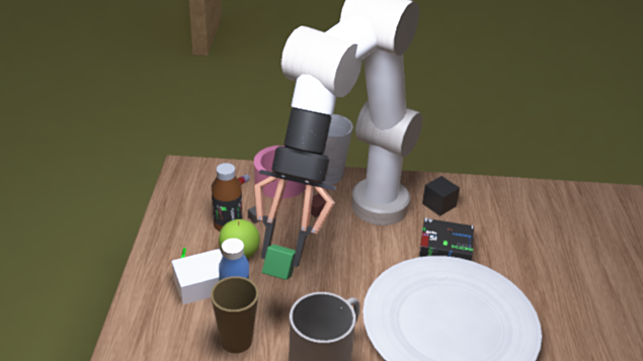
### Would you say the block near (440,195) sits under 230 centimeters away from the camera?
yes

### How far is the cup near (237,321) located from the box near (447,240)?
Just about 40.6 centimeters.

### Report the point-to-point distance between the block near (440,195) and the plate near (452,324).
approx 26.1 centimeters

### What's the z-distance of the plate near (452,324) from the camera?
About 112.3 centimeters from the camera.

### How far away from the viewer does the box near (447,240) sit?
I'd say 123.9 centimeters.

